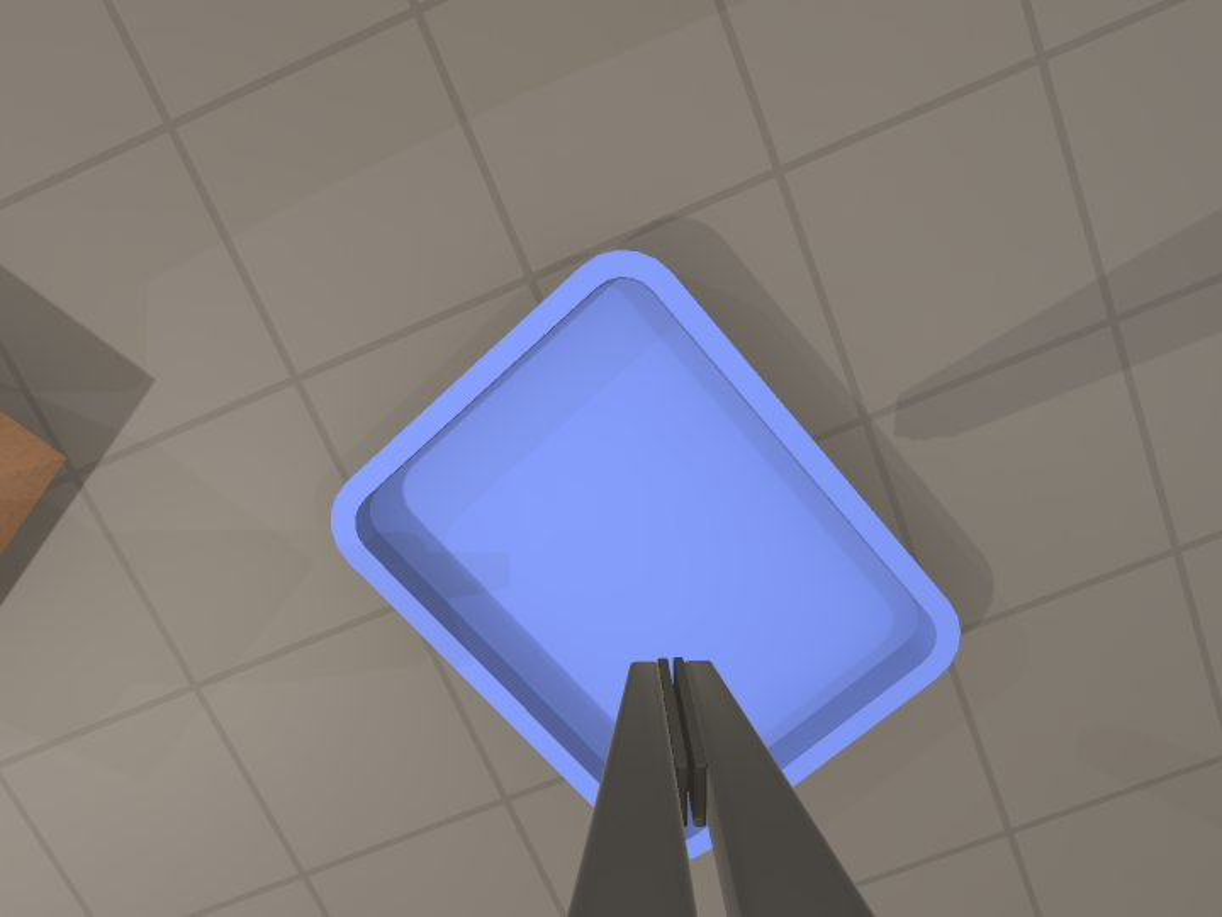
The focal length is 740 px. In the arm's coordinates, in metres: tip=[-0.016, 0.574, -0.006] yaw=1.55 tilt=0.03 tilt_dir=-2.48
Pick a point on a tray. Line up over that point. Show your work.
Tray: at (640, 534)
Going straight down, the gripper lands at: (651, 558)
Error right in the picture ~ -0.002 m
Error up in the picture ~ 0.006 m
Picture right, in the arm's axes = (cos(yaw), sin(yaw)) = (cos(1.55), sin(1.55)) = (0.021, 1.000)
Picture up, in the arm's axes = (-sin(yaw), cos(yaw)) = (-1.000, 0.021)
Move = error right * picture right + error up * picture up = -0.002 * (0.021, 1.000) + 0.006 * (-1.000, 0.021) = (-0.006, -0.002) m
New position = tip + move = (-0.016, 0.574) + (-0.006, -0.002) = (-0.022, 0.572) m
Length of the move = sqrt((-0.006)**2 + (-0.002)**2) = 0.006 m
Lined up before moving (within 0.02 m)? 0.006 < 0.02, so yes
